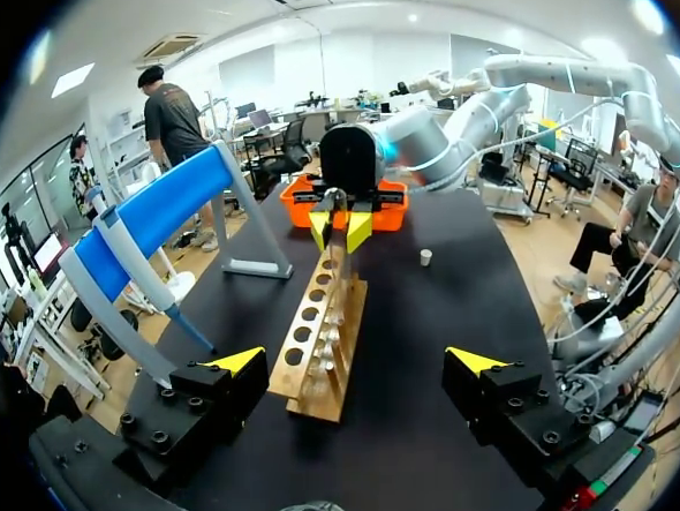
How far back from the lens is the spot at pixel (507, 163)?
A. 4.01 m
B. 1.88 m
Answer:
B
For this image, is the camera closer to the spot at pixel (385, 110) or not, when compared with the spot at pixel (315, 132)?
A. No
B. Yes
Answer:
B
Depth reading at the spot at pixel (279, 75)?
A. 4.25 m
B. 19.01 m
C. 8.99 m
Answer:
A
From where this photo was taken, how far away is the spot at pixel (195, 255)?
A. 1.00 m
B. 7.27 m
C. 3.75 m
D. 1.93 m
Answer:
D
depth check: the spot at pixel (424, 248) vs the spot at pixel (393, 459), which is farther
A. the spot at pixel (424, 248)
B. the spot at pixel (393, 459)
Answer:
A
